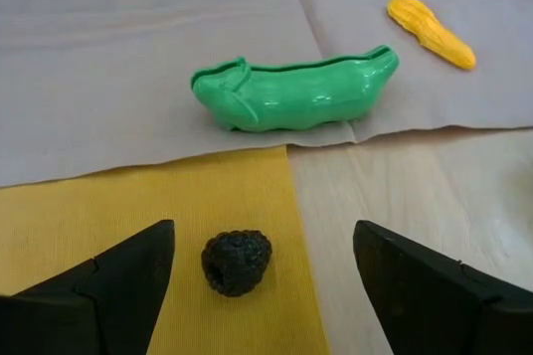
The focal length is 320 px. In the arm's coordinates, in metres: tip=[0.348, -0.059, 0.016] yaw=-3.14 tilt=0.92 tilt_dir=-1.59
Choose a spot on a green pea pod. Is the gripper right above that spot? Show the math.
Green pea pod: at (292, 88)
Spot straight below the gripper: (263, 246)
Gap right in the picture ≈ 0.015 m
Gap up in the picture ≈ 0.066 m
Picture right, in the arm's axes = (cos(yaw), sin(yaw)) = (cos(-3.14), sin(-3.14)) = (-1.000, -0.002)
Picture up, in the arm's axes = (-sin(yaw), cos(yaw)) = (0.002, -1.000)
Move = gap right × picture right + gap up × picture up = 0.015 × (-1.000, -0.002) + 0.066 × (0.002, -1.000) = (-0.015, -0.066) m
Goal = tip + move = (0.348, -0.059) + (-0.015, -0.066) = (0.333, -0.125) m
Distance to move = √((-0.015)² + (-0.066)²) = 0.068 m
Lined up (within 0.02 m)? 0.068 ≥ 0.02, so no
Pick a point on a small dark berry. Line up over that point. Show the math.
Small dark berry: at (237, 261)
Spot straight below the gripper: (263, 246)
Gap right in the picture ≈ -0.010 m
Gap up in the picture ≈ -0.007 m
Picture right, in the arm's axes = (cos(yaw), sin(yaw)) = (cos(-3.14), sin(-3.14)) = (-1.000, -0.002)
Picture up, in the arm's axes = (-sin(yaw), cos(yaw)) = (0.002, -1.000)
Move = gap right × picture right + gap up × picture up = -0.010 × (-1.000, -0.002) + (-0.007) × (0.002, -1.000) = (0.010, 0.007) m
Goal = tip + move = (0.348, -0.059) + (0.010, 0.007) = (0.358, -0.052) m
Distance to move = √(0.010² + 0.007²) = 0.012 m
Lined up before the move (within 0.02 m)? 0.012 < 0.02, so yes
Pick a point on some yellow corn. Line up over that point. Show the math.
Yellow corn: at (430, 33)
Spot straight below the gripper: (263, 246)
Gap right in the picture ≈ 0.105 m
Gap up in the picture ≈ 0.132 m
Picture right, in the arm's axes = (cos(yaw), sin(yaw)) = (cos(-3.14), sin(-3.14)) = (-1.000, -0.002)
Picture up, in the arm's axes = (-sin(yaw), cos(yaw)) = (0.002, -1.000)
Move = gap right × picture right + gap up × picture up = 0.105 × (-1.000, -0.002) + 0.132 × (0.002, -1.000) = (-0.105, -0.132) m
Goal = tip + move = (0.348, -0.059) + (-0.105, -0.132) = (0.243, -0.191) m
Distance to move = √((-0.105)² + (-0.132)²) = 0.169 m
Lined up before the move (within 0.02 m)? 0.169 ≥ 0.02, so no
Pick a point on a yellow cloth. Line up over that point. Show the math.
Yellow cloth: at (33, 245)
Spot straight below the gripper: (263, 246)
Gap right in the picture ≈ -0.091 m
Gap up in the picture ≈ 0.004 m
Picture right, in the arm's axes = (cos(yaw), sin(yaw)) = (cos(-3.14), sin(-3.14)) = (-1.000, -0.002)
Picture up, in the arm's axes = (-sin(yaw), cos(yaw)) = (0.002, -1.000)
Move = gap right × picture right + gap up × picture up = -0.091 × (-1.000, -0.002) + 0.004 × (0.002, -1.000) = (0.091, -0.004) m
Goal = tip + move = (0.348, -0.059) + (0.091, -0.004) = (0.439, -0.063) m
Distance to move = √(0.091² + (-0.004)²) = 0.091 m
Lined up before the move (within 0.02 m)? 0.091 ≥ 0.02, so no
